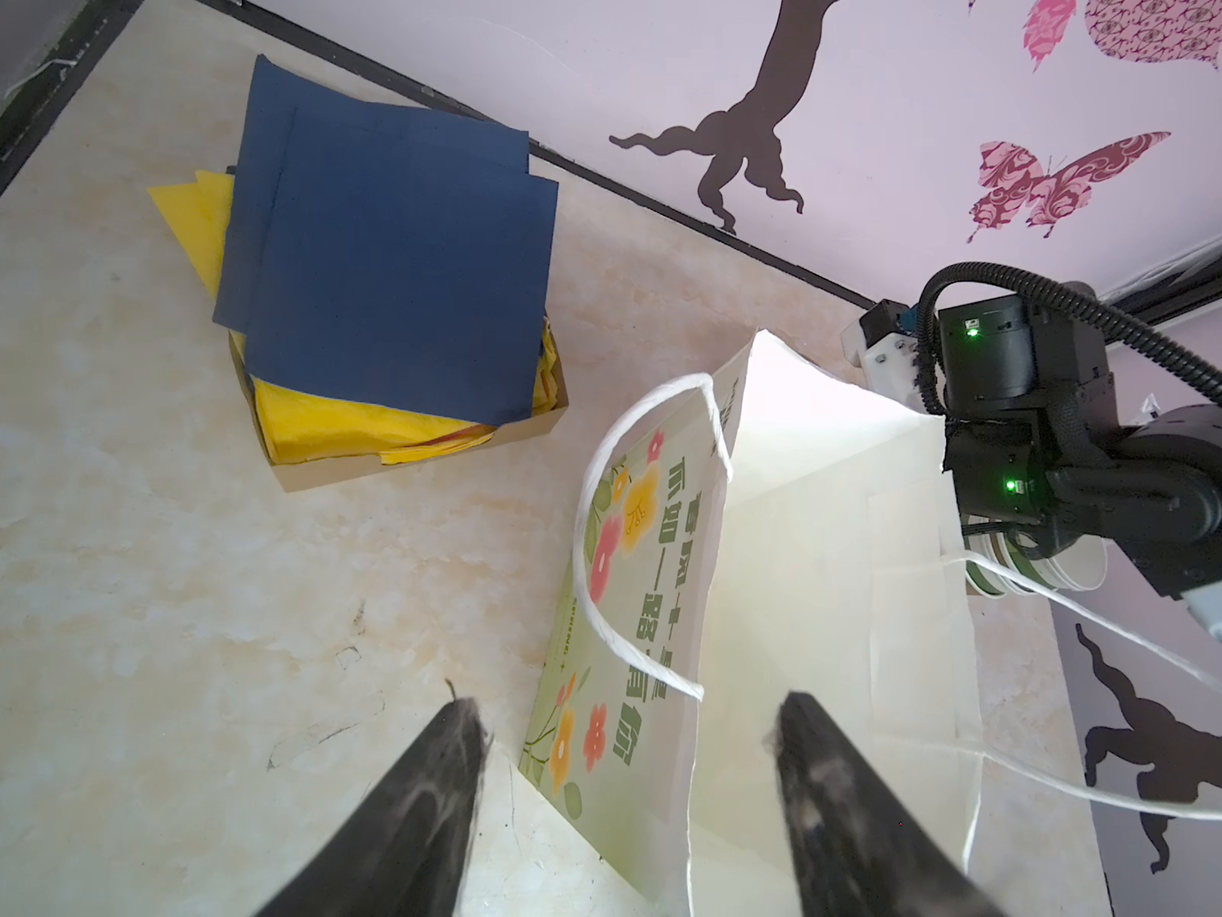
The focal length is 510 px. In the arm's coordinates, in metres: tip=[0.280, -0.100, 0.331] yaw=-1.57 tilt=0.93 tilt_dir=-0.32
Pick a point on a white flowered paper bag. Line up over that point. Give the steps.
White flowered paper bag: at (772, 581)
Spot straight below the gripper: (446, 686)
Offset right in the image: about 0.187 m
Offset up in the image: about 0.059 m
Image right, in the arm's axes = (cos(yaw), sin(yaw)) = (cos(-1.57), sin(-1.57)) = (0.001, -1.000)
Image up, in the arm's axes = (-sin(yaw), cos(yaw)) = (1.000, 0.001)
Move = offset right * image right + offset up * image up = 0.187 * (0.001, -1.000) + 0.059 * (1.000, 0.001) = (0.059, -0.187) m
Goal = tip + move = (0.280, -0.100) + (0.059, -0.187) = (0.339, -0.287) m
Distance to move = sqrt(0.059^2 + (-0.187)^2) = 0.196 m
Already lined up (within 0.02 m)? 0.196 >= 0.02, so no
